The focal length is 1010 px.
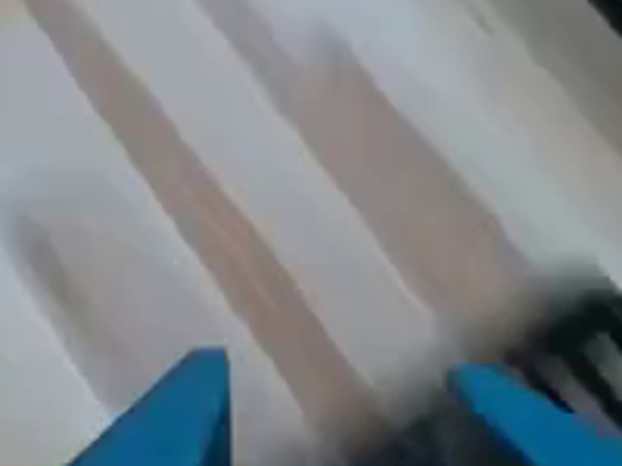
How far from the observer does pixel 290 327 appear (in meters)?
0.281

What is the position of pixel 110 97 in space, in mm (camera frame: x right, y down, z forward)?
(-60, -40, 297)

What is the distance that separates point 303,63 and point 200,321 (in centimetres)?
8.3

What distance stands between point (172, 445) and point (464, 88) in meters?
0.235

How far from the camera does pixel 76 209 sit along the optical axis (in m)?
0.287

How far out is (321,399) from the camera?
27.6 centimetres

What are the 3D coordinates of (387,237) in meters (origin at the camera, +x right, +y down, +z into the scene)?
(0.021, 0.001, 0.288)

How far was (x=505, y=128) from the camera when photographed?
0.298 m

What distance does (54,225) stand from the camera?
286 mm

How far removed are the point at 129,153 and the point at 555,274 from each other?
0.126m

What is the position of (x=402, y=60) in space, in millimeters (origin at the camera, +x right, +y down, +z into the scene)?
(27, -51, 303)

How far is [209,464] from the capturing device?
81mm

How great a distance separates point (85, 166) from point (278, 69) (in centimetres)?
6.4

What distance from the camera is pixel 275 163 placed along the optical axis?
0.293 m

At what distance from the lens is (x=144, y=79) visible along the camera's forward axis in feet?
0.982

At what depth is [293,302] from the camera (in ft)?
0.927
